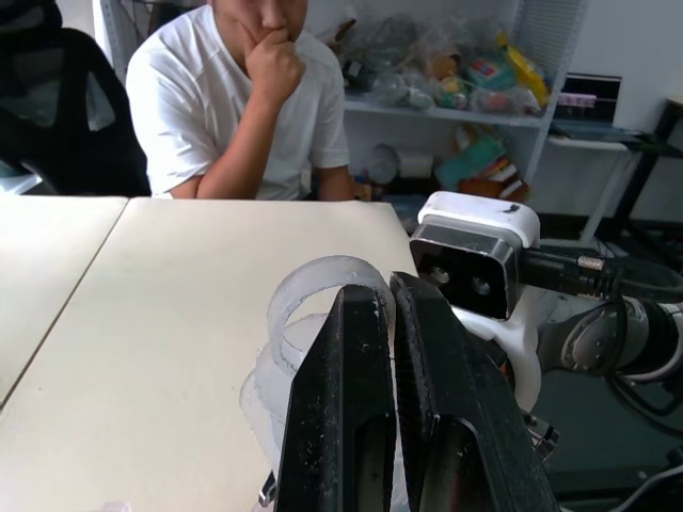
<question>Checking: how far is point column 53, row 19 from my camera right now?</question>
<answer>40.3 in.</answer>
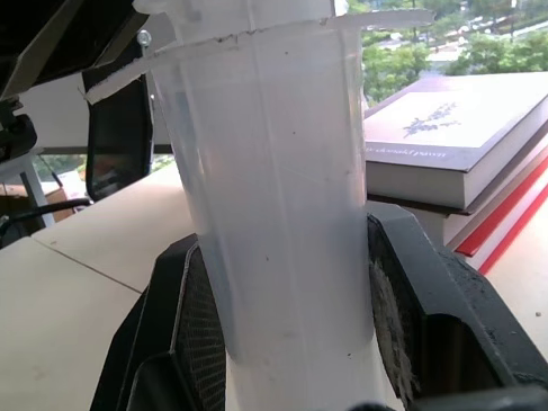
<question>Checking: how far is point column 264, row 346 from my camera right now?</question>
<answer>3.5 in.</answer>
